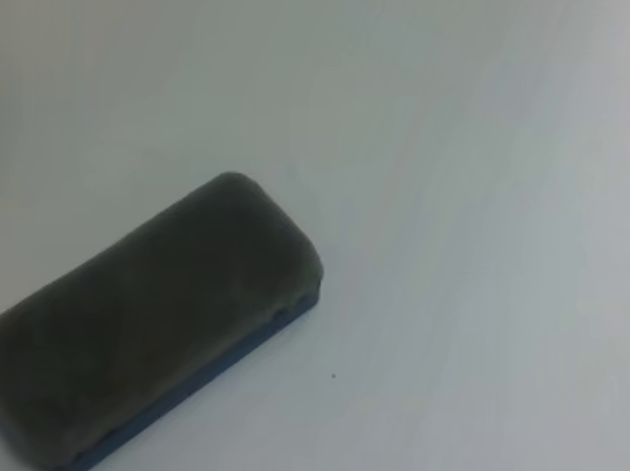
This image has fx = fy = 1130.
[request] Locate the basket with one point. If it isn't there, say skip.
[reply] skip
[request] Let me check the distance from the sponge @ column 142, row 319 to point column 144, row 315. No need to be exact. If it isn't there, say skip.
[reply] 1 mm.
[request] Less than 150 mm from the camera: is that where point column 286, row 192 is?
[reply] No.
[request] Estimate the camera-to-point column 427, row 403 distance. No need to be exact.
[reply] 301 mm.
